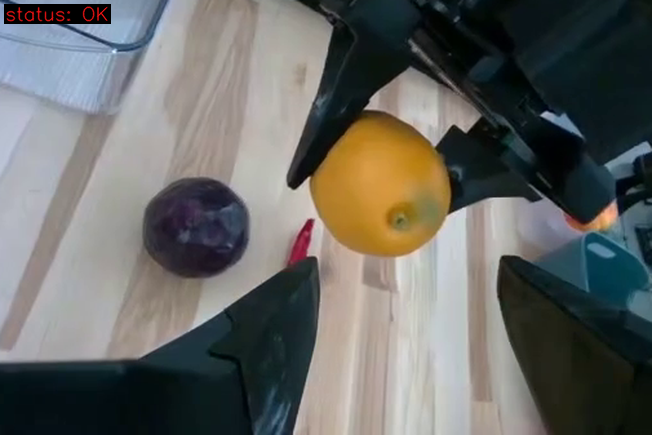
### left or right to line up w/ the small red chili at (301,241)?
Left.

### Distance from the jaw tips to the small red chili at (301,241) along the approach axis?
~0.215 m.

